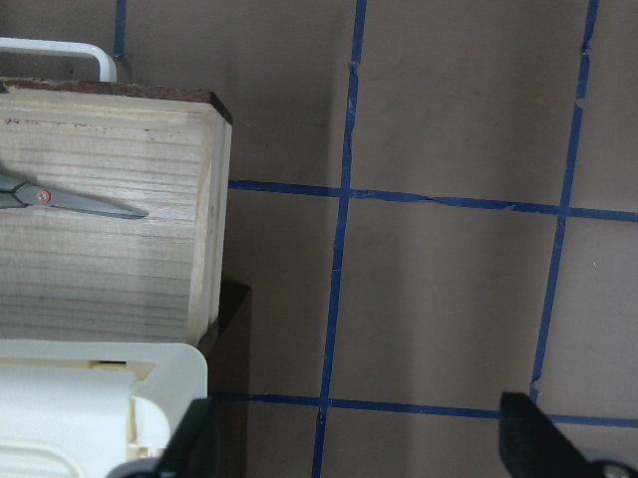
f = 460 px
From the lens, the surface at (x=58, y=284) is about 38 cm away.
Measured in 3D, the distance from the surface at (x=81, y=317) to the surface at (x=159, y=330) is 7 cm.
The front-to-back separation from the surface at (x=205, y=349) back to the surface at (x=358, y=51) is 16 cm.
